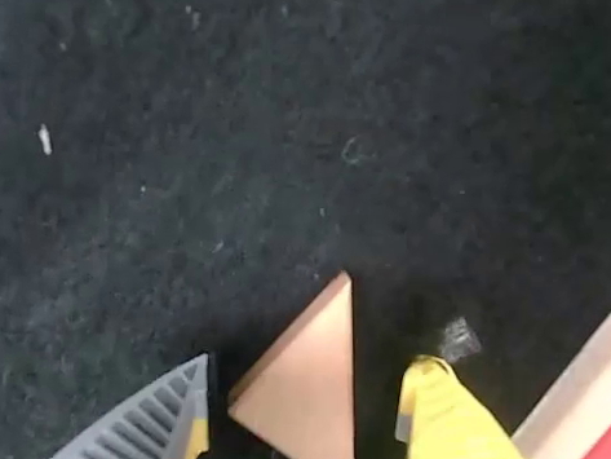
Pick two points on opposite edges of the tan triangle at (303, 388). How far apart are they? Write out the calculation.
Actual size ≈ 2.5 cm
Edge pixels: (231, 390), (354, 387)
Size in the image = √((354 - 231)² + (390 - 387)²) = 123 px
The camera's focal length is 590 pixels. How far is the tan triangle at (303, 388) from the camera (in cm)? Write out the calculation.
Distance from the camera = focal length · actual size / size in the image = 590 · 2.5 / 123 = 12.0 cm
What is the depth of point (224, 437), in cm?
12.4
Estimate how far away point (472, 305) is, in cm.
11.8
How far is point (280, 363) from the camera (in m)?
0.115
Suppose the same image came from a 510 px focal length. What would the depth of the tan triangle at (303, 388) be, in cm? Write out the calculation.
Distance from the camera = focal length · actual size / size in the image = 510 · 2.5 / 123 = 10.4 cm
